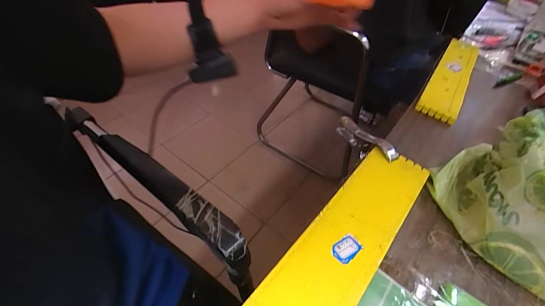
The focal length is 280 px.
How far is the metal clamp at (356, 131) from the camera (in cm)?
44.8
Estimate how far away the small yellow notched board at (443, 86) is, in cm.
60.3
